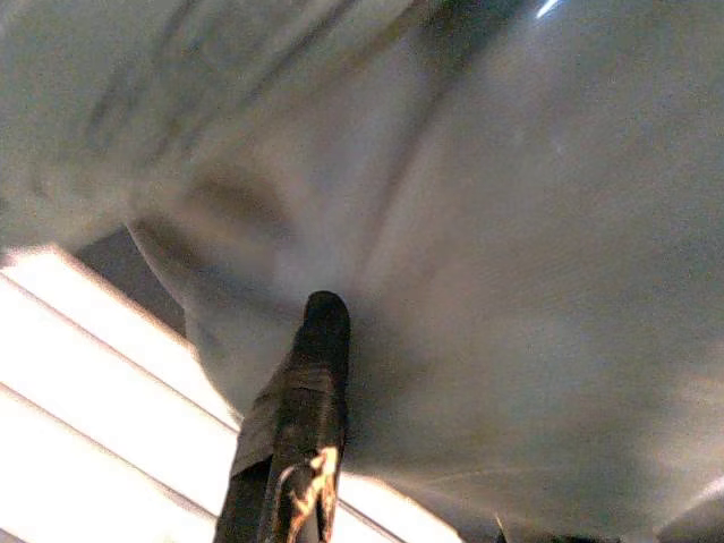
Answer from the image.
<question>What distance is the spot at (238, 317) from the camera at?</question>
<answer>12 cm</answer>
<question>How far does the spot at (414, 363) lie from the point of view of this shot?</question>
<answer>9 cm</answer>
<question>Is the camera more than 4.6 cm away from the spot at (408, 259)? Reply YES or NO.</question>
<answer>YES</answer>
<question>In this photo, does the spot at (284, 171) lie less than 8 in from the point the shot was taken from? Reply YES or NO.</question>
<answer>YES</answer>
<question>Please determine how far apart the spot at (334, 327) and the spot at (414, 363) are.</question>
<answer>2 cm</answer>
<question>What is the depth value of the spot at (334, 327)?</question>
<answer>9 cm</answer>
